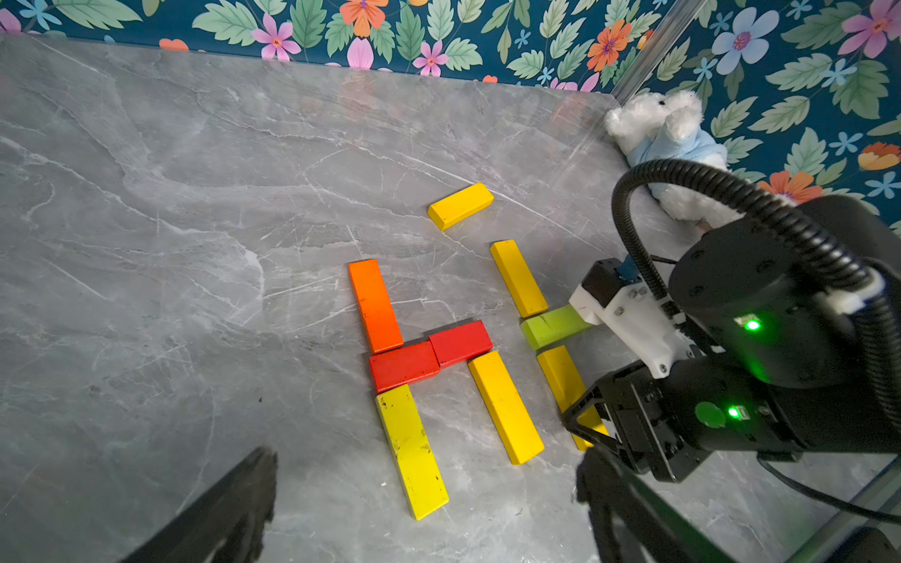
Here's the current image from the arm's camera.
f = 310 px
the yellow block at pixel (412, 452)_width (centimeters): 2.8
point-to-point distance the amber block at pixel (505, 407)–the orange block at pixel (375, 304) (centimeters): 14.9
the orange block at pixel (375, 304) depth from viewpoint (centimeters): 29.9
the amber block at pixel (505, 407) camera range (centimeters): 28.7
